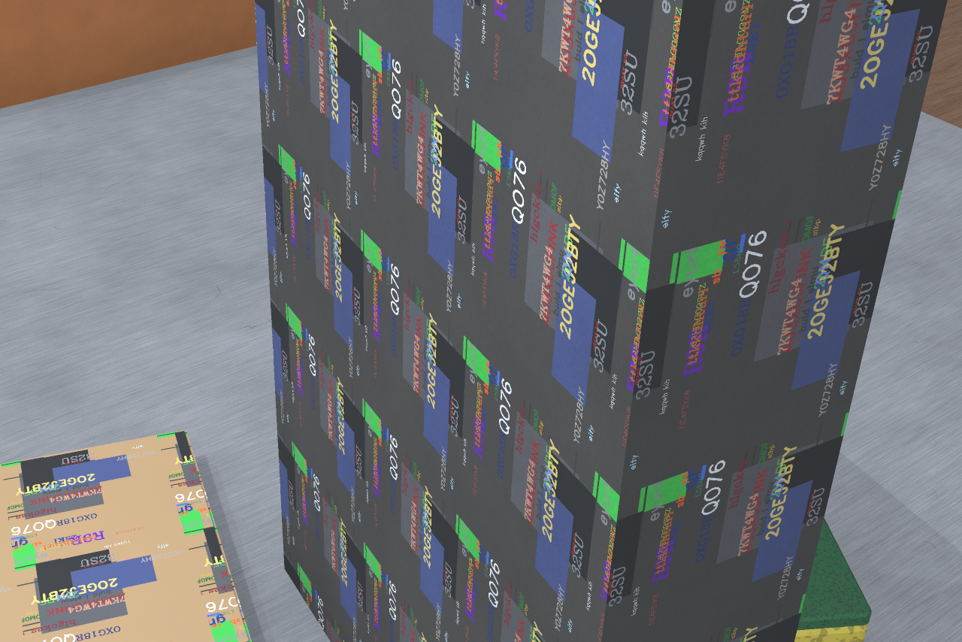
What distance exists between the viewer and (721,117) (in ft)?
0.767

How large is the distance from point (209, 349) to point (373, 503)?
0.241m

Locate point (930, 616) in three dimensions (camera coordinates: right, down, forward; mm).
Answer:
(165, 108, 500)

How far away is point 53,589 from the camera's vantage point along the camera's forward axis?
470 mm

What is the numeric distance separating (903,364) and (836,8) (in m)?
0.429

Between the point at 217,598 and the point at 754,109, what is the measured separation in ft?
0.987

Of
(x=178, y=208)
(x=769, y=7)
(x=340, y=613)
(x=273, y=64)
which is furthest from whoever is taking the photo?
(x=178, y=208)

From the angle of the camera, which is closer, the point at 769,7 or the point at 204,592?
the point at 769,7

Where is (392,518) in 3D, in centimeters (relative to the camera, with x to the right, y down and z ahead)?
(-2.5, 5.6, 39.1)

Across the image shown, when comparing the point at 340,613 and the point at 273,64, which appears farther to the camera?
the point at 340,613

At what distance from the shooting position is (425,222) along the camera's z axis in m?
0.322

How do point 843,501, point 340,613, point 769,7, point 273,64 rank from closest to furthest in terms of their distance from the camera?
point 769,7
point 273,64
point 340,613
point 843,501

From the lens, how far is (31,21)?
80.8 cm

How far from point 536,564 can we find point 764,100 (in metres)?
0.127

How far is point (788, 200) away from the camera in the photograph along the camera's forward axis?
254 mm

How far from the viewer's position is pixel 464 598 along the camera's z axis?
1.177ft

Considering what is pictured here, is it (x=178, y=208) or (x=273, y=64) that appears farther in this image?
(x=178, y=208)

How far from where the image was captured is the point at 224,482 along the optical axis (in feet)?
1.792

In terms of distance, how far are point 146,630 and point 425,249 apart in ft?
0.665

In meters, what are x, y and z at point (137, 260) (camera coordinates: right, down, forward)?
(-0.172, -0.030, 0.683)

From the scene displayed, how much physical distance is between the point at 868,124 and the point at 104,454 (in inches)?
14.30

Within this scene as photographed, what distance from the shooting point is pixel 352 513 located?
0.421 metres

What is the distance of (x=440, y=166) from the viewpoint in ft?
1.009
